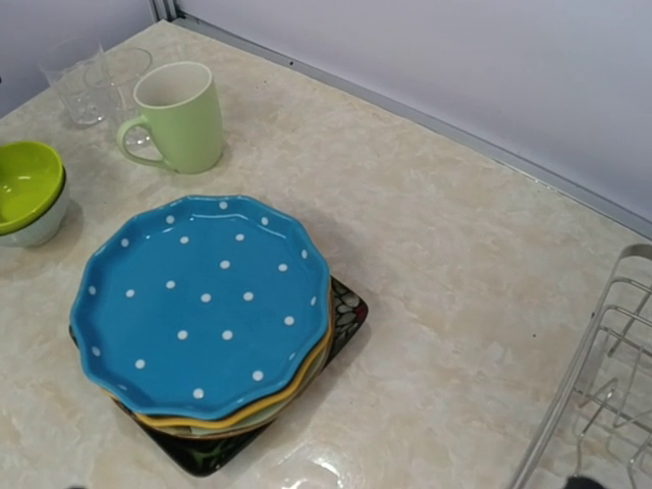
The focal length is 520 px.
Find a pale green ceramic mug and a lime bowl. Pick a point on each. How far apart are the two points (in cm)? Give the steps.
Pale green ceramic mug: at (188, 84), depth ≈ 53.5 cm
Lime bowl: at (31, 165), depth ≈ 51.2 cm
Gap in the image plane ≈ 19.1 cm
Depth gap = 53.5 − 51.2 = 2.3 cm
Total distance = √(gap in the image plane² + depth gap²) = √(19.1² + 2.3²) = 19.2 cm
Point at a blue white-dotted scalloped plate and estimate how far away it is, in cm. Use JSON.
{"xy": [200, 313], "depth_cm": 38.6}
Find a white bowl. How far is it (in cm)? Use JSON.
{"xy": [44, 228], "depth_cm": 47.6}
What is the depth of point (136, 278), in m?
0.41
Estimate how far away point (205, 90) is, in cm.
48.7
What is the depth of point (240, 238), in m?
0.43
